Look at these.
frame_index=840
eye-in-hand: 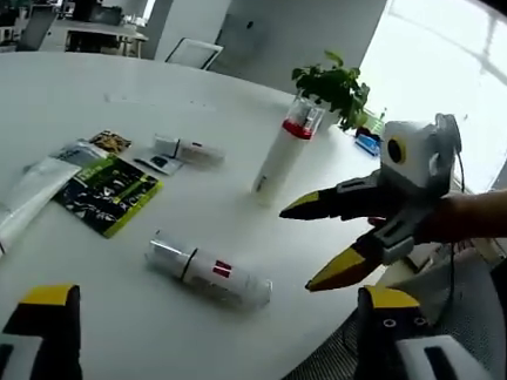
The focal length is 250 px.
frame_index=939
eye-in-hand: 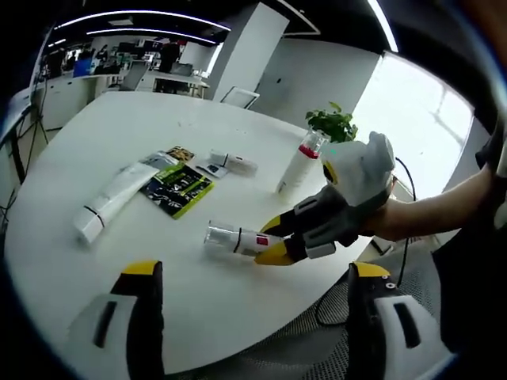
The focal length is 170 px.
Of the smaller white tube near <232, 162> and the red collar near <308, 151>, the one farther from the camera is the smaller white tube.
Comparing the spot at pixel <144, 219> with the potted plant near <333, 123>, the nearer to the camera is the spot at pixel <144, 219>.
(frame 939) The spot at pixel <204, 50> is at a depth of 4044 mm.
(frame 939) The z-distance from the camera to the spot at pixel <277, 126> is 1069 mm.
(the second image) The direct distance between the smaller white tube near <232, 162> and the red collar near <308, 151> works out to 170 mm.
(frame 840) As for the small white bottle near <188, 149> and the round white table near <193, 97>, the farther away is the round white table.
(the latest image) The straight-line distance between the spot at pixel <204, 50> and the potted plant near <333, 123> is 5864 mm.
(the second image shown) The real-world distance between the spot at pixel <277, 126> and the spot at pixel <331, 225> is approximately 1015 mm.
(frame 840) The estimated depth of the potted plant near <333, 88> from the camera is 931 mm.
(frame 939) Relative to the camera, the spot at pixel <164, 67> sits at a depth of 2520 mm.
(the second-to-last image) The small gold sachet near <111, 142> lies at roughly 338 mm from the camera.
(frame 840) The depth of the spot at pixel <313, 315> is 246 mm.
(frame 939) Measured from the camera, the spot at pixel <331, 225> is 167 mm away.
